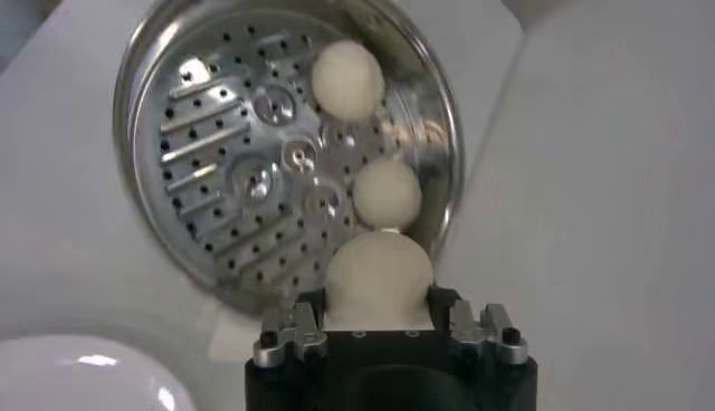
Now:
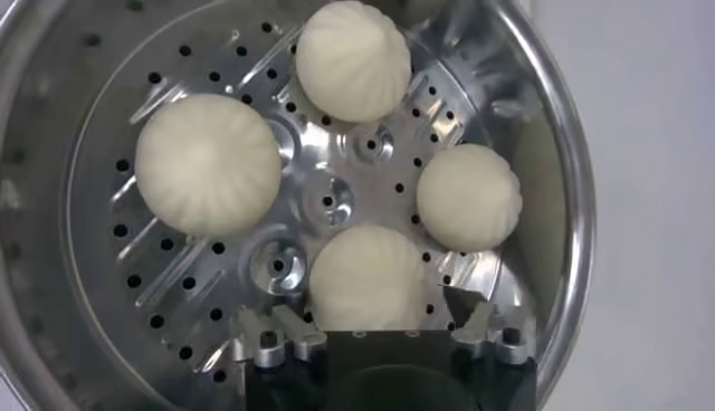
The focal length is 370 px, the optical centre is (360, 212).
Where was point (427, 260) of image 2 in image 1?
[346, 223]
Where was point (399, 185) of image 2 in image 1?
[347, 168]
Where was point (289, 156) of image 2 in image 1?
[288, 118]
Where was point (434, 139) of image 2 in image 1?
[381, 151]
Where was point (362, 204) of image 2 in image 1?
[319, 168]
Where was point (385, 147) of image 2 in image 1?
[349, 142]
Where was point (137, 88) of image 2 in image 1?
[214, 38]
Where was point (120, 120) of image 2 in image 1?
[196, 51]
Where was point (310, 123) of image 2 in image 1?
[307, 105]
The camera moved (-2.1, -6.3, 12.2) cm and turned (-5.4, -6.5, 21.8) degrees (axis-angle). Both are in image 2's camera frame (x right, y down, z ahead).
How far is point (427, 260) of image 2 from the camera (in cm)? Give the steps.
In image 1: (346, 223)
Lens distortion: small
With the camera's turn undone = (346, 223) rotated by (5.4, 6.5, -21.8) degrees = (386, 185)
Parallax in y = 185 - 260 = -75 px
Pixels from centre = 185 - 212 = -27 px
Depth = (focal length * move down - pixels from centre * move ahead) / parallax = (370 * (-6.3) - (-27) * 12.2) / (-75) = (-2331 - (-329.4)) / (-75) = -2001.6 / (-75) = 26.7 cm
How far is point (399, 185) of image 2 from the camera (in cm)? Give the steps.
In image 1: (347, 168)
Lens distortion: small
With the camera's turn undone = (347, 168) rotated by (5.4, 6.5, -21.8) degrees = (366, 133)
Parallax in y = 133 - 185 = -52 px
Pixels from centre = 133 - 212 = -79 px
Depth = (focal length * move down - pixels from centre * move ahead) / parallax = (370 * (-6.3) - (-79) * 12.2) / (-52) = (-2331 - (-963.8)) / (-52) = -1367.2 / (-52) = 26.3 cm
